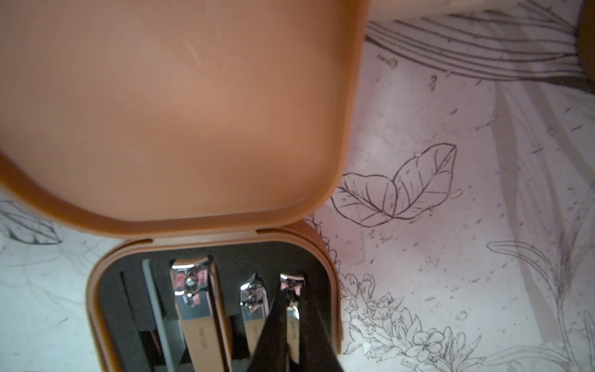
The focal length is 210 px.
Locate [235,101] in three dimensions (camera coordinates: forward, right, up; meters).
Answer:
(0.069, -0.019, 0.025)

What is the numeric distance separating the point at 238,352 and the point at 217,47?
0.12 m

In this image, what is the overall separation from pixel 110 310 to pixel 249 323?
0.194 feet

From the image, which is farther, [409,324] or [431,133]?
[409,324]

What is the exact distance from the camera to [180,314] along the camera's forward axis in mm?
90

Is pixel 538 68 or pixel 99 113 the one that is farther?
pixel 538 68

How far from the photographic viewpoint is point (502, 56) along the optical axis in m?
0.09

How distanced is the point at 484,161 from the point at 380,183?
0.05 m

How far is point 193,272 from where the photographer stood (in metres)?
0.09

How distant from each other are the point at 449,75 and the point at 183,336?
0.17 metres

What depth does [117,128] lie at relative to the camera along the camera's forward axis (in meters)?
0.07

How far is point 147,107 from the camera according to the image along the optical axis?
6.7cm

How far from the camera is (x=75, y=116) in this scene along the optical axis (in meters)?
0.07

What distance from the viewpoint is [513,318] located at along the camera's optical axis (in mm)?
123

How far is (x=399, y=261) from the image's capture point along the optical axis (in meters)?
0.11

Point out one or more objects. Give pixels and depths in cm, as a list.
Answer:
- small clipper (291, 286): 9.1 cm

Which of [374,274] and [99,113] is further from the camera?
[374,274]

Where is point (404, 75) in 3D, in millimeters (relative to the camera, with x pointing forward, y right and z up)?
(92, 50, 44)
